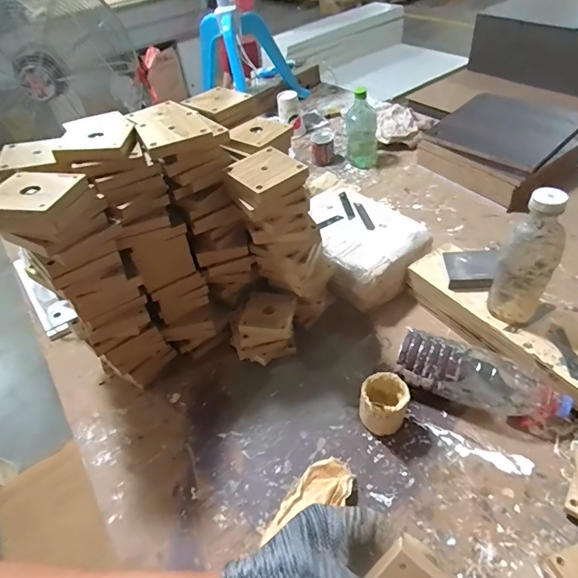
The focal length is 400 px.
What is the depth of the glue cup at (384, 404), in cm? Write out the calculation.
Opposite edges: (383, 372), (383, 437)
Physical size ≈ 9.6 cm
Size in pixels = 437 − 372 = 65 px
Depth = focal length × physical size / size in pixels = 400 × 9.6 / 65 = 59.1 cm
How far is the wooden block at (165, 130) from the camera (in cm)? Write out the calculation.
Opposite edges: (128, 117), (214, 140)
Physical size ≈ 12.4 cm
Size in pixels = √((214 − 128)² + (140 − 117)²) = 89 px
Depth = focal length × physical size / size in pixels = 400 × 12.4 / 89 = 55.7 cm
